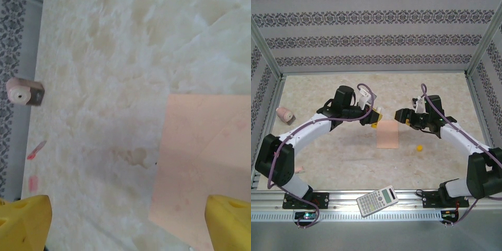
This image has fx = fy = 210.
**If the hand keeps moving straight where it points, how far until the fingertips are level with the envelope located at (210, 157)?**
In the pointing direction, the distance still to close between the jaws and the envelope located at (210, 157) is 10.5 centimeters.

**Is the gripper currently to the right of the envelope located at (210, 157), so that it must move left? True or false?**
False.

